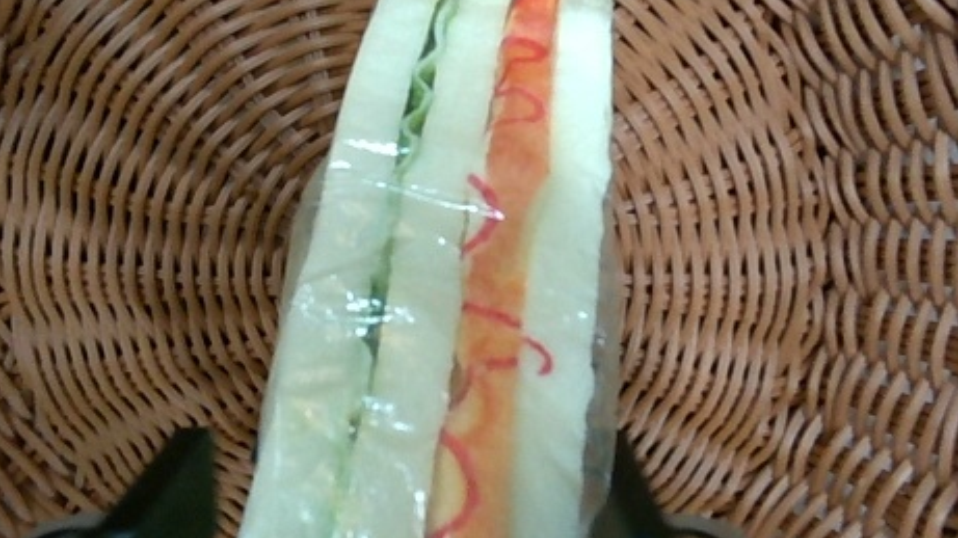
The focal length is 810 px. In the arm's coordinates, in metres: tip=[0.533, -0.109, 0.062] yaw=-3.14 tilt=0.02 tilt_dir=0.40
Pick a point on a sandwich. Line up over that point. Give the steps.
Sandwich: at (443, 377)
Spot straight below the gripper: (407, 457)
Offset right in the image: about 0.009 m
Offset up in the image: about 0.032 m
Image right, in the arm's axes = (cos(yaw), sin(yaw)) = (cos(-3.14), sin(-3.14)) = (-1.000, -0.002)
Image up, in the arm's axes = (-sin(yaw), cos(yaw)) = (0.002, -1.000)
Move = offset right * image right + offset up * image up = 0.009 * (-1.000, -0.002) + 0.032 * (0.002, -1.000) = (-0.009, -0.032) m
New position = tip + move = (0.533, -0.109) + (-0.009, -0.032) = (0.524, -0.141) m
Distance to move = sqrt((-0.009)^2 + (-0.032)^2) = 0.033 m
Lined up to begin with (within 0.02 m)? 0.033 >= 0.02, so no
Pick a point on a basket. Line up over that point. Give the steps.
Basket: at (875, 106)
Spot straight below the gripper: (407, 457)
Offset right in the image: about 0.105 m
Offset up in the image: about 0.069 m
Image right, in the arm's axes = (cos(yaw), sin(yaw)) = (cos(-3.14), sin(-3.14)) = (-1.000, -0.002)
Image up, in the arm's axes = (-sin(yaw), cos(yaw)) = (0.002, -1.000)
Move = offset right * image right + offset up * image up = 0.105 * (-1.000, -0.002) + 0.069 * (0.002, -1.000) = (-0.105, -0.069) m
New position = tip + move = (0.533, -0.109) + (-0.105, -0.069) = (0.428, -0.178) m
Distance to move = sqrt((-0.105)^2 + (-0.069)^2) = 0.126 m
Lined up to begin with (within 0.02 m)? 0.126 >= 0.02, so no
